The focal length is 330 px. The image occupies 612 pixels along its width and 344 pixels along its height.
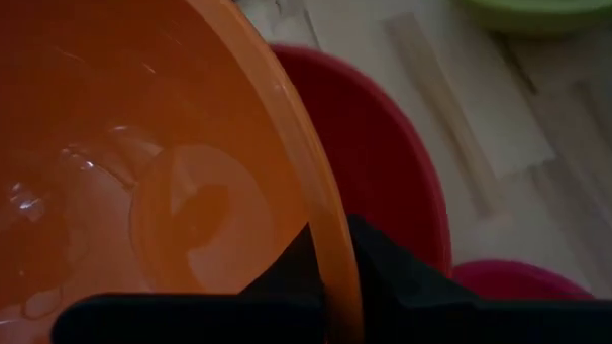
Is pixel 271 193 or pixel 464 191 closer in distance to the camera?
pixel 271 193

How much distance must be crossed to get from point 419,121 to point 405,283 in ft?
0.757

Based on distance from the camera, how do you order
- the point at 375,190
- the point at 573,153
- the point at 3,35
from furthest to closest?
1. the point at 573,153
2. the point at 375,190
3. the point at 3,35

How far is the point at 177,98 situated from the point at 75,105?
4.8 cm

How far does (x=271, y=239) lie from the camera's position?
0.411 ft

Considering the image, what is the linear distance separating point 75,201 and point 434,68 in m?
0.273

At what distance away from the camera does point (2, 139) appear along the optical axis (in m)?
0.135

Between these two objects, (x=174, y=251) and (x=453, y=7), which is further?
(x=453, y=7)

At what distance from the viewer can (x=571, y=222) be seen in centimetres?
21.4

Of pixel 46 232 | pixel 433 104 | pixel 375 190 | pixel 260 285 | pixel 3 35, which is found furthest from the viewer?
pixel 433 104

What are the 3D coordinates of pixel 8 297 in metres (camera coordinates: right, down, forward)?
(-0.128, 0.054, 0.138)

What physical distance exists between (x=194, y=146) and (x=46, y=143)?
68 mm

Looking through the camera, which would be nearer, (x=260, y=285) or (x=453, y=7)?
(x=260, y=285)

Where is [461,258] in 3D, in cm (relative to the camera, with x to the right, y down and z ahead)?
(11.0, 6.1, 23.2)

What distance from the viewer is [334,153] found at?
203mm

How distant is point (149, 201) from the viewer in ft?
0.468

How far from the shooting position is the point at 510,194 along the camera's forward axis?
0.761 ft

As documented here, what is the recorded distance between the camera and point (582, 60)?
23.9 centimetres

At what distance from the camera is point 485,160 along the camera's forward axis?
244mm

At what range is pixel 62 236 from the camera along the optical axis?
0.144 metres

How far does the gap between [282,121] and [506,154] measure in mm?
228

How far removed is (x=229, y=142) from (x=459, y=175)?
190 mm

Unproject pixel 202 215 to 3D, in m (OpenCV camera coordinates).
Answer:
(-0.043, 0.018, 0.136)
